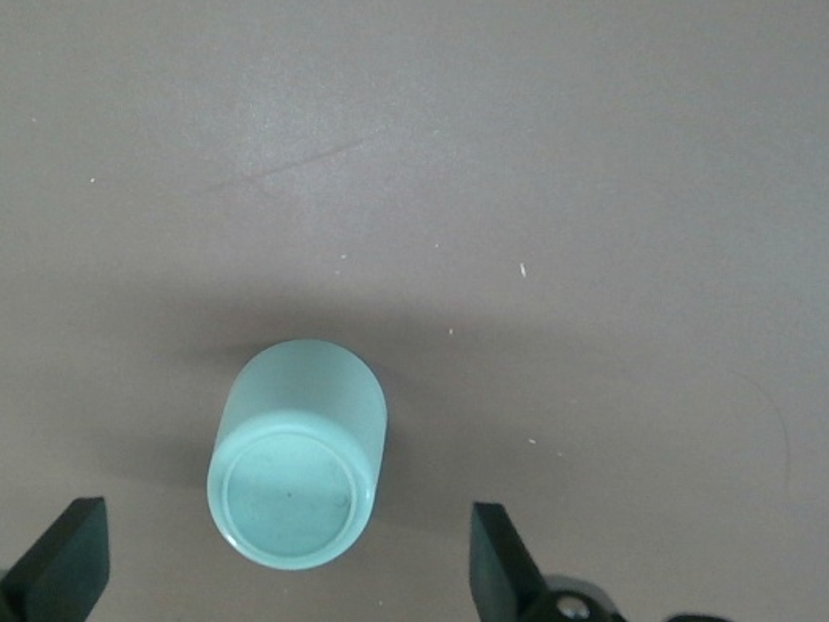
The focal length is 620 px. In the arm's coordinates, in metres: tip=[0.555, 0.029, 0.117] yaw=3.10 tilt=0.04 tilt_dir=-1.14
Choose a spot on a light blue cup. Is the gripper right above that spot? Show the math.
Light blue cup: pixel (294, 469)
Spot straight below the gripper: (303, 466)
Error right in the image ≈ -0.003 m
Error up in the image ≈ -0.001 m
Image right, in the arm's axes = (cos(yaw), sin(yaw)) = (cos(3.10), sin(3.10)) = (-0.999, 0.042)
Image up, in the arm's axes = (-sin(yaw), cos(yaw)) = (-0.042, -0.999)
Move = error right * image right + error up * image up = -0.003 * (-0.999, 0.042) + (-0.001) * (-0.042, -0.999) = (0.003, 0.001) m
Goal = tip + move = (0.555, 0.029) + (0.003, 0.001) = (0.558, 0.030) m
Length of the move = sqrt(0.003^2 + 0.001^2) = 0.003 m
Lined up (within 0.02 m)? 0.003 < 0.02, so yes
